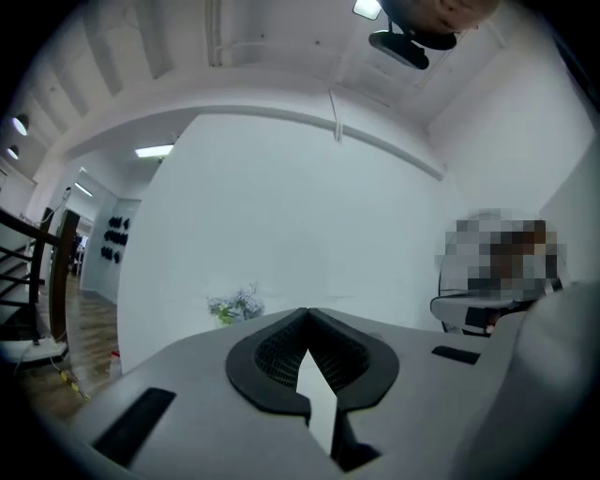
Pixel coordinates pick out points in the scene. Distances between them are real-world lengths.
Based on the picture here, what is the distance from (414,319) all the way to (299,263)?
2.252ft

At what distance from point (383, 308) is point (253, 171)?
900 mm

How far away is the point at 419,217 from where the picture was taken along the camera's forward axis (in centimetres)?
79.5

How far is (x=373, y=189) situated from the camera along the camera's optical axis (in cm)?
76.4

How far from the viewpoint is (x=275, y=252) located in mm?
545

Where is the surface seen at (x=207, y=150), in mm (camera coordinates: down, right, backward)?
(-495, -528, -626)

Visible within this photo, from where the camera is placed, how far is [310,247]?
582 mm

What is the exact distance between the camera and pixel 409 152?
951 mm

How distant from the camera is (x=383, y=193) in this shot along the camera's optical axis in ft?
2.543

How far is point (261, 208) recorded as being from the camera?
1.926ft

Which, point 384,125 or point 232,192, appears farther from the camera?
point 384,125

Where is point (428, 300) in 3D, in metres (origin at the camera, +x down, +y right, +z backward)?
(0.355, 0.732, -0.626)

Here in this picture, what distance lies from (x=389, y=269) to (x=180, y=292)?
36.01 inches

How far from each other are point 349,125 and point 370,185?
53.5cm

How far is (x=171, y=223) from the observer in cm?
48.5

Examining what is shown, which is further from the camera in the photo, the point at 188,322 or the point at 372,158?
the point at 372,158

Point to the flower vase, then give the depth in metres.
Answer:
(232, 307), 0.328 metres

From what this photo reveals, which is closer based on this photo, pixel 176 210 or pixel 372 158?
pixel 176 210
